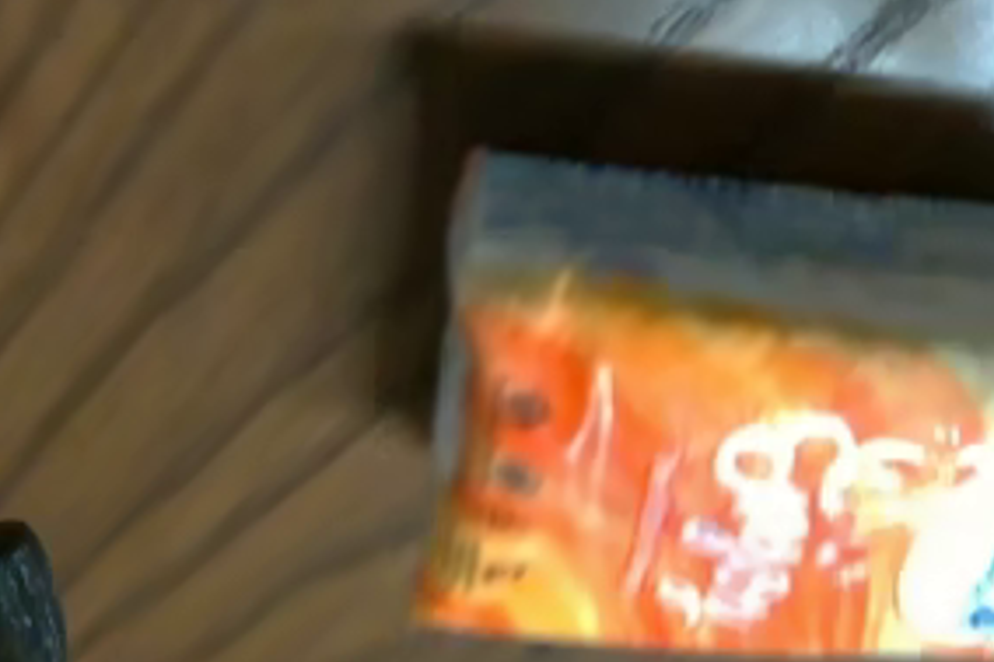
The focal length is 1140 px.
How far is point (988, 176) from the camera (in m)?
0.12
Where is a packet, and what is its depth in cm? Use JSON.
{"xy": [810, 401], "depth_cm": 10.5}
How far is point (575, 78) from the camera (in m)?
0.12
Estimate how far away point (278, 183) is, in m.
0.12
